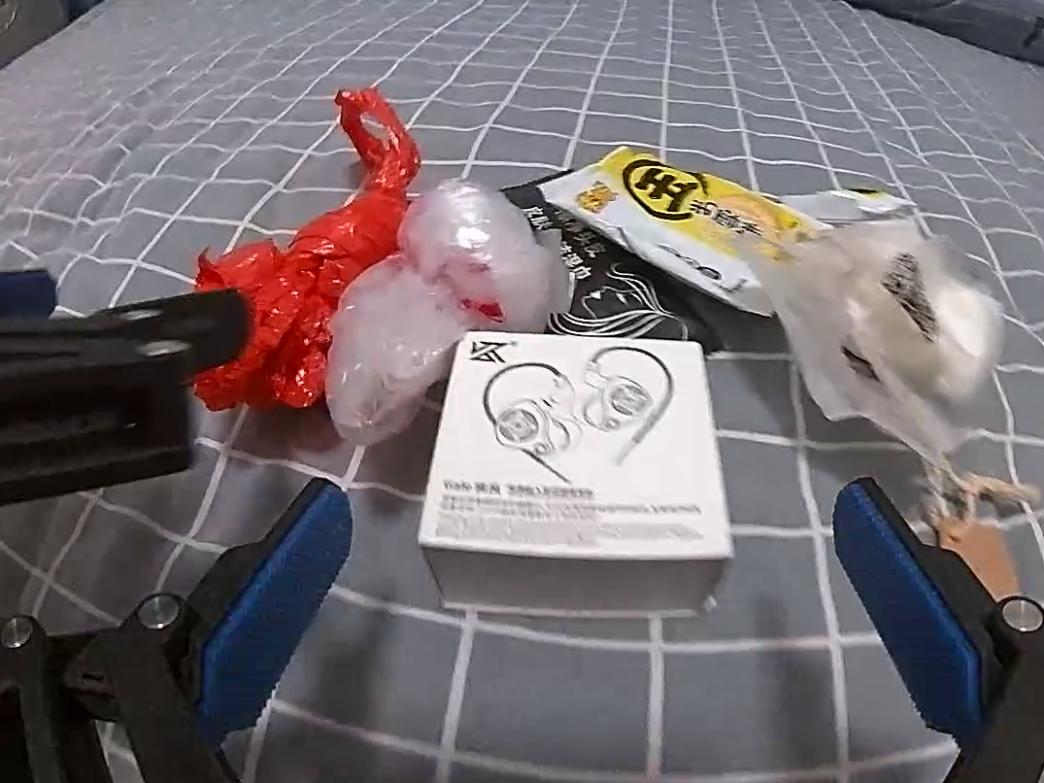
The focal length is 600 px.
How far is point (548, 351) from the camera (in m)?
0.167
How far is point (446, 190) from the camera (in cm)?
18.1
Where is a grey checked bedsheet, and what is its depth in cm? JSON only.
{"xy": [720, 778], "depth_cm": 11.3}
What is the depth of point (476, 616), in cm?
14.4
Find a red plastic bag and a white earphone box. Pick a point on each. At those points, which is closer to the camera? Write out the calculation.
Red plastic bag: at (293, 288), depth ≈ 17.1 cm
White earphone box: at (574, 489), depth ≈ 13.4 cm
Compare the depths: 13.4 < 17.1
Closer to the camera: white earphone box
